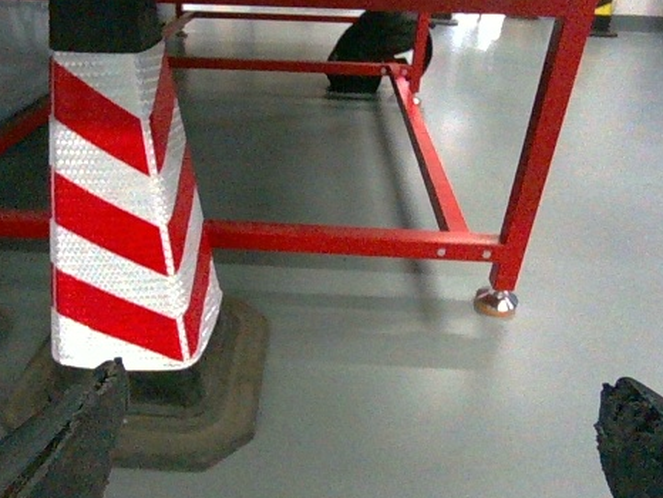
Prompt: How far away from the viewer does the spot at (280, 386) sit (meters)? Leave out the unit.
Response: 0.903

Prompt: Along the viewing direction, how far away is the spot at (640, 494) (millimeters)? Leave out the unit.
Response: 89

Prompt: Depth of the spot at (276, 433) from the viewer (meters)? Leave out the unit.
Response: 0.819

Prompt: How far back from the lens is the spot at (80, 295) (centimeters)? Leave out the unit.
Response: 71.7

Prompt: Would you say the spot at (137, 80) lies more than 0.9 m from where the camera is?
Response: no

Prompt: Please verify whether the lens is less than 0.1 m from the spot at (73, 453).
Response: yes

